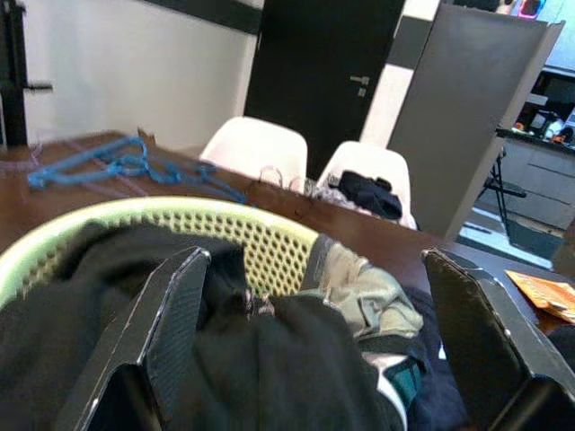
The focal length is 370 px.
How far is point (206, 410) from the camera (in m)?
0.137
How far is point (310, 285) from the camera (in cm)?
39.0
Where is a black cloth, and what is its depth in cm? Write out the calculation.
Position in the image: (366, 192)
Edge pixels: (340, 177), (401, 208)
Span in the image = √((401 - 340)² + (208 - 177)²) = 68 px
True span ≈ 20.6 cm
Distance = focal length · true span / span in the image = 370 · 20.6 / 68 = 112.1 cm
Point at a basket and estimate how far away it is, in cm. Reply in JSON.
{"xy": [276, 242], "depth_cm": 42.3}
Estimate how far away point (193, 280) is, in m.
0.096
